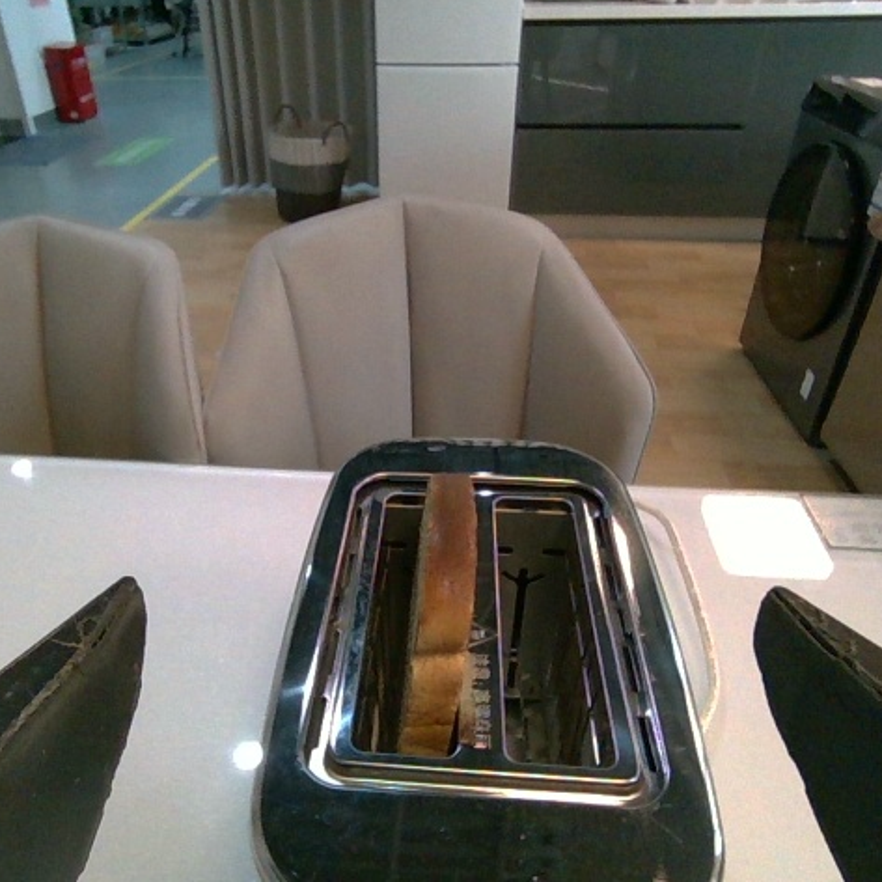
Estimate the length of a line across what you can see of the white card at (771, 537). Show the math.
Real size: about 9.4 cm
Endpoints: (709, 537), (819, 537)
Size in the image = 819 - 709 = 110 px
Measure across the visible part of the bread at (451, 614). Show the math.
Real size: about 2.1 cm
Endpoints: (414, 611), (472, 617)
Size in the image = sqrt((472 - 414)^2 + (617 - 611)^2) = 58 px
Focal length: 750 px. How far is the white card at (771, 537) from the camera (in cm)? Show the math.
Distance = focal length * real size / size in the image = 750 * 9.4 / 110 = 64.1 cm
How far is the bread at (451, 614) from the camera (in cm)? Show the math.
Distance = focal length * real size / size in the image = 750 * 2.1 / 58 = 27.2 cm
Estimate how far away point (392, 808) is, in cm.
23.0
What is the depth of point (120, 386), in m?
0.822
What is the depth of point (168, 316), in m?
0.785
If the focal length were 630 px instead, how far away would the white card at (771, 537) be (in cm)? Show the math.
Distance = focal length * real size / size in the image = 630 * 9.4 / 110 = 53.8 cm
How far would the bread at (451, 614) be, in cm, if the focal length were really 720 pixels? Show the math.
Distance = focal length * real size / size in the image = 720 * 2.1 / 58 = 26.1 cm
